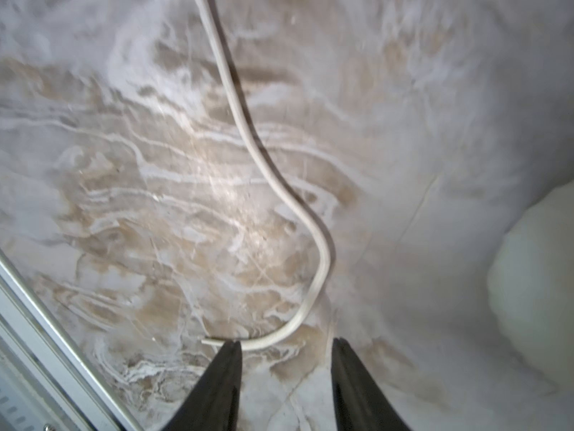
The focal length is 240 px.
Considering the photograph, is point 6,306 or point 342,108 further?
point 6,306

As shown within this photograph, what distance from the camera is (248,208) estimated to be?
0.397 ft

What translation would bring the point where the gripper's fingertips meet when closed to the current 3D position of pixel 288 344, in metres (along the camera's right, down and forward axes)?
(0.000, 0.019, 0.043)

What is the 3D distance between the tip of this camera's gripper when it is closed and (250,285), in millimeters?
45

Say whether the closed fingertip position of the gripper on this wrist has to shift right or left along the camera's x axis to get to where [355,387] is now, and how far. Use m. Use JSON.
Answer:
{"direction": "right", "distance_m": 0.019}

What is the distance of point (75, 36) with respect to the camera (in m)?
0.115

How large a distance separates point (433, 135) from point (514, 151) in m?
0.031

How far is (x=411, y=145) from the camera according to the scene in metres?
0.100

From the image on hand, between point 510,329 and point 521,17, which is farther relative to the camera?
point 510,329

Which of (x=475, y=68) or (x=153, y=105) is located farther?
(x=153, y=105)

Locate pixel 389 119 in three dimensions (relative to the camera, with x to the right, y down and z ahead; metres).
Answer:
(0.042, -0.037, 0.099)

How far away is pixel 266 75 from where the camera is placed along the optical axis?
103 millimetres

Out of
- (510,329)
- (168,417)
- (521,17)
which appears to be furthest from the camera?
(168,417)

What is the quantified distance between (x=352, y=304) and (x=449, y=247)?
0.169 feet

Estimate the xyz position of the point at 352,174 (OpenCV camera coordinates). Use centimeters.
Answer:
(2.9, -1.7, 10.7)

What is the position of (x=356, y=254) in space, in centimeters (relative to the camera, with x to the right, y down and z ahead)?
(3.3, 1.8, 11.7)

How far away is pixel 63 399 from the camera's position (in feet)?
0.646

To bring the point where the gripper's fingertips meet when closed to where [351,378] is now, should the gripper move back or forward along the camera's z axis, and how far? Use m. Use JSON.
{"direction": "back", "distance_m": 0.023}

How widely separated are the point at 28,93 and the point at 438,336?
0.243 metres

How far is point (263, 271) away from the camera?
129 mm

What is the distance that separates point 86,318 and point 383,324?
0.192 metres

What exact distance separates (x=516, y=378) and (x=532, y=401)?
0.050 feet

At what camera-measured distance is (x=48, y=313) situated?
17.2 centimetres

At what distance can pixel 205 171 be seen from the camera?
0.394 feet

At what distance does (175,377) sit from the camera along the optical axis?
0.164 m

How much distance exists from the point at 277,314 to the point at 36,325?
18.7cm

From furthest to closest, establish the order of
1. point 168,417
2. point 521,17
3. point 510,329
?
point 168,417 > point 510,329 > point 521,17
